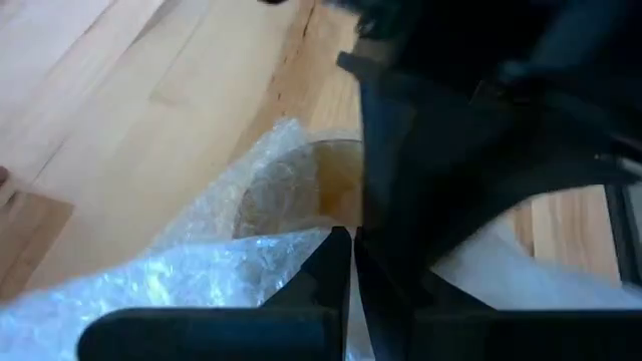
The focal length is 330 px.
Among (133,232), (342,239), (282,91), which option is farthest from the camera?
(282,91)

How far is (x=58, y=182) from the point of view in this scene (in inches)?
9.58

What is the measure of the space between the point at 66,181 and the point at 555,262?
0.38 m

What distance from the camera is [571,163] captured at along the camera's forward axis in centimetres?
6.3

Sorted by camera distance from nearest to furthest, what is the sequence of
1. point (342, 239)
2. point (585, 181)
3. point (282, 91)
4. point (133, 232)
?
point (585, 181) → point (342, 239) → point (133, 232) → point (282, 91)

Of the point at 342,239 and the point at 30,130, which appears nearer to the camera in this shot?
the point at 342,239

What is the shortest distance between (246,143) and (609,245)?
30.8cm

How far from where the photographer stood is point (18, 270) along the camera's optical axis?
0.21 metres

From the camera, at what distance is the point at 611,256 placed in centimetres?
25.4

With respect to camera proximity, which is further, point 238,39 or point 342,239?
point 238,39

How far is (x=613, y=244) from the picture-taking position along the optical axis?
0.26m

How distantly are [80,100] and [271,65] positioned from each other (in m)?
0.17

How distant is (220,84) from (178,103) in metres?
0.04

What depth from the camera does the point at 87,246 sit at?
0.735ft

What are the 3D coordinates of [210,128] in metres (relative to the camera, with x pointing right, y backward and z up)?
(-0.098, -0.280, 0.047)

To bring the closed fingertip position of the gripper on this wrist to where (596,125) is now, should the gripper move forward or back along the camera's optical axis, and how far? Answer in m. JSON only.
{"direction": "back", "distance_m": 0.051}

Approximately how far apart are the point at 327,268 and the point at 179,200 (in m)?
0.21

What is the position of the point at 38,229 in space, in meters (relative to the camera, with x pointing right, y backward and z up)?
(-0.201, -0.226, -0.032)

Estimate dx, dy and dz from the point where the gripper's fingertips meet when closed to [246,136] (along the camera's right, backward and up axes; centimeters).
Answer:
(-7.7, -17.0, 5.9)

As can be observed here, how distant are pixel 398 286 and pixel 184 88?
292mm

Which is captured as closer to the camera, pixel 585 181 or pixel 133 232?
pixel 585 181

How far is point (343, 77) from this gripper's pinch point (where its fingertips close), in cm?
24.7

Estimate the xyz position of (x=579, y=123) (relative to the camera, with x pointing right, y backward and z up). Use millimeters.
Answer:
(48, -61, 11)

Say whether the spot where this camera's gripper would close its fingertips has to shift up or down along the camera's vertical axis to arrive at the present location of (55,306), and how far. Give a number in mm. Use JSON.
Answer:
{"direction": "down", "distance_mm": 60}

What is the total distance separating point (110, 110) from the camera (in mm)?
278

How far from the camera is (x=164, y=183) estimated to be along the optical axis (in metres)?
0.25

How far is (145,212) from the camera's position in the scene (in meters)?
0.24
